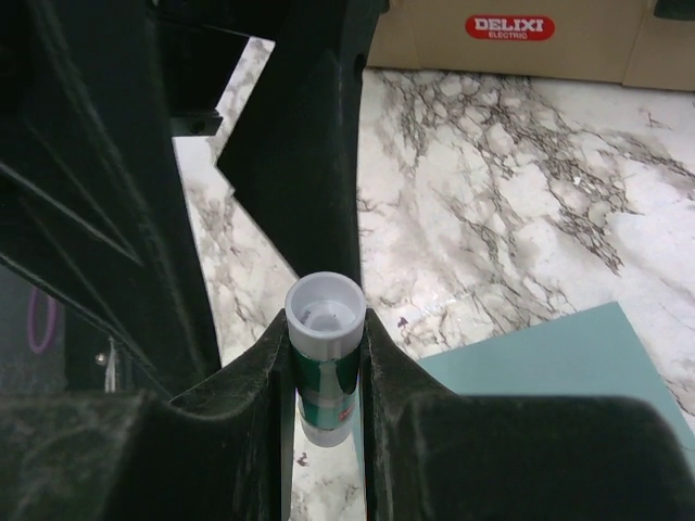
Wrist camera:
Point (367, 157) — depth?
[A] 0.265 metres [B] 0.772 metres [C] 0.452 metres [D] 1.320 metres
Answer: C
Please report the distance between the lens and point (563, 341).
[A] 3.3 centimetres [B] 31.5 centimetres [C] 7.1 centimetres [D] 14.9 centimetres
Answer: B
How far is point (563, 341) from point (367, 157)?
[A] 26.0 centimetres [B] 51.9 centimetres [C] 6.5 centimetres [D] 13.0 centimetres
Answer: A
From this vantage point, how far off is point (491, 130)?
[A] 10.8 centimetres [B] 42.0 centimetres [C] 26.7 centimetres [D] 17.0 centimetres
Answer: B
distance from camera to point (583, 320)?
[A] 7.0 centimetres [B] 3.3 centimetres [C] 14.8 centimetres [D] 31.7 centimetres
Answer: D
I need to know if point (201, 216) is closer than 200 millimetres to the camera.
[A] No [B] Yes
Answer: A
